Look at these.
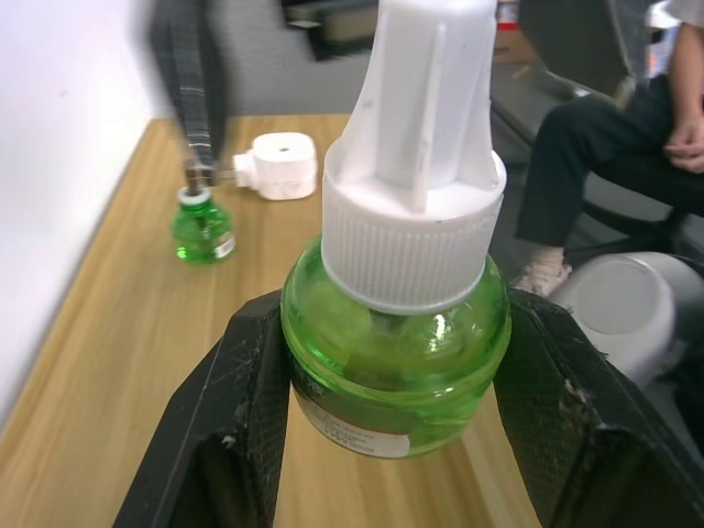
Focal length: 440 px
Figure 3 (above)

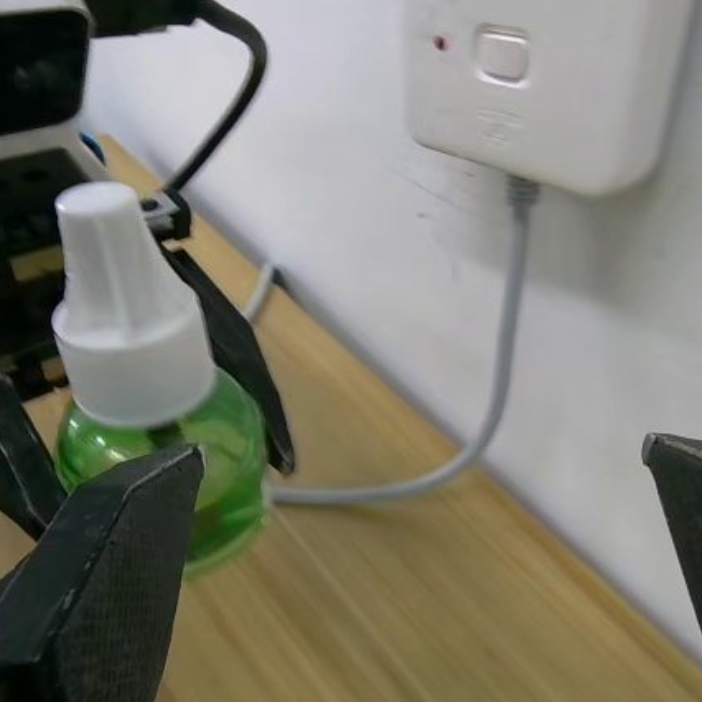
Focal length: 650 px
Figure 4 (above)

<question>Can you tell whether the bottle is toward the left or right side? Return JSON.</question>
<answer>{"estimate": "left"}</answer>
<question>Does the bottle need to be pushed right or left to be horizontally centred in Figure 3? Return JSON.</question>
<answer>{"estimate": "right"}</answer>
